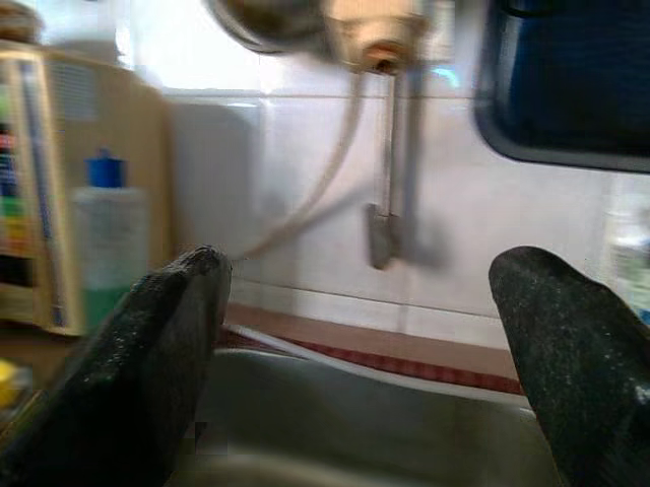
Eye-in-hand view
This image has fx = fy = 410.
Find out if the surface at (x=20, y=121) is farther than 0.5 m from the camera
no

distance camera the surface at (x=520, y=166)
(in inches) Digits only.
17.1

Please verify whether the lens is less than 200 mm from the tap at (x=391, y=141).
no

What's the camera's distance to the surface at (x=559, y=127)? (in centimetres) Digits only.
38.3

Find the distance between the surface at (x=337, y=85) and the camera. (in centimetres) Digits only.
47.2

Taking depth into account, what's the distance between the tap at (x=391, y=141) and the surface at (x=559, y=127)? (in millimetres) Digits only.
161

